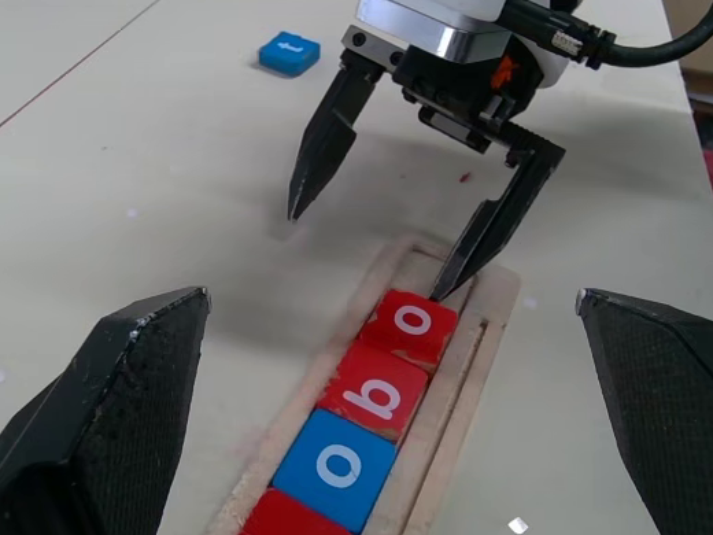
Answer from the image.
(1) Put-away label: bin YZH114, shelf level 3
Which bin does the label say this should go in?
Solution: Bin YZH114
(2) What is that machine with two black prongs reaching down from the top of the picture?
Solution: A robot gripper
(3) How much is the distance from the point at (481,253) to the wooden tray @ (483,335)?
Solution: about 3.3 centimeters
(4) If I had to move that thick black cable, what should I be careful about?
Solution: Move it gently without bending it sharply or tugging on its connector.
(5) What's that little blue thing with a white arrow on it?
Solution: A blue block
